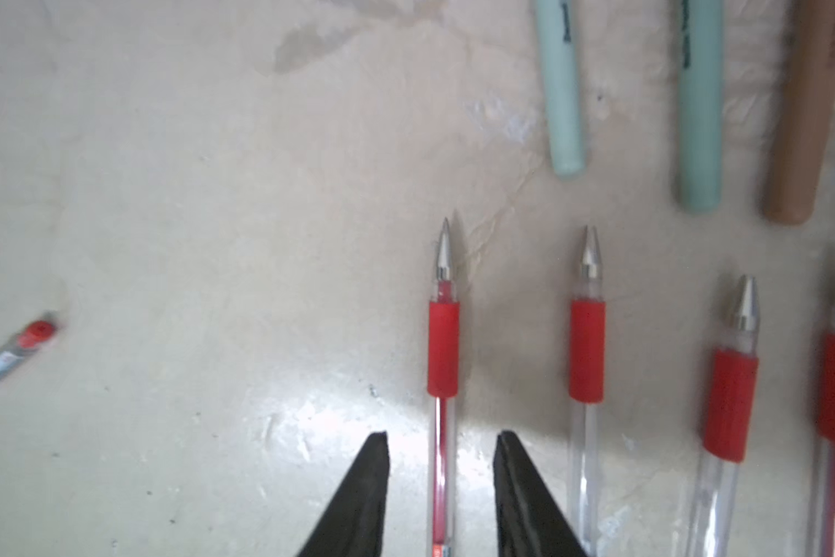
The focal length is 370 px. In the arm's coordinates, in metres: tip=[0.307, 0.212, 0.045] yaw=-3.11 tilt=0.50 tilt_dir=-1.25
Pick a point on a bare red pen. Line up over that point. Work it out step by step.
Bare red pen: pixel (443, 350)
Spot straight below the gripper: (454, 401)
Offset right in the image ≈ -0.002 m
Offset up in the image ≈ 0.019 m
Image right, in the arm's axes = (cos(yaw), sin(yaw)) = (cos(-3.11), sin(-3.11)) = (-1.000, -0.032)
Image up, in the arm's axes = (-sin(yaw), cos(yaw)) = (0.032, -1.000)
Move = offset right × image right + offset up × image up = -0.002 × (-1.000, -0.032) + 0.019 × (0.032, -1.000) = (0.003, -0.019) m
New position = tip + move = (0.307, 0.212) + (0.003, -0.019) = (0.310, 0.193) m
Distance to move = √(0.003² + (-0.019)²) = 0.019 m
Lined up already (within 0.02 m)? 0.019 < 0.02, so yes
